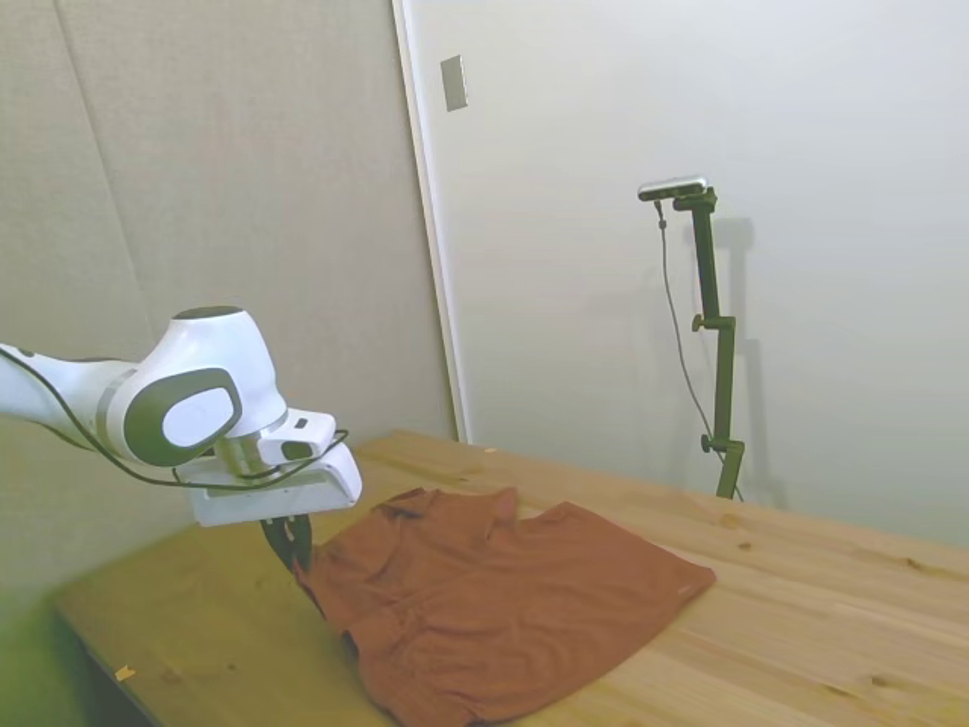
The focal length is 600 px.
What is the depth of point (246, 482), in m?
0.691
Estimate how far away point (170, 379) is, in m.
0.556
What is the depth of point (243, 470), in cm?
65.2
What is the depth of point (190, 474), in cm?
68.7
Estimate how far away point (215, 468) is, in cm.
68.5
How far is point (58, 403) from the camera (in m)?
0.582
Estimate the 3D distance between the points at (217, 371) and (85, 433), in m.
0.138
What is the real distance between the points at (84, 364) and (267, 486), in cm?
22.5
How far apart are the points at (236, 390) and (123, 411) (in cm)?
10.1
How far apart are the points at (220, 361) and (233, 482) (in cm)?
16.7
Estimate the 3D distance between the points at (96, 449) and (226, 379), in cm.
14.9
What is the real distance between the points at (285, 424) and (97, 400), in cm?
17.9
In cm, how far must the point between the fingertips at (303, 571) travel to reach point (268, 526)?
8.3
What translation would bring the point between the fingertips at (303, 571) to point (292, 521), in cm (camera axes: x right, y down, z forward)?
0.0, -7.4, -4.2
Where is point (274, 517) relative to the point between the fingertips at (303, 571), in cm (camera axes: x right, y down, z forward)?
-2.1, -8.0, -4.4
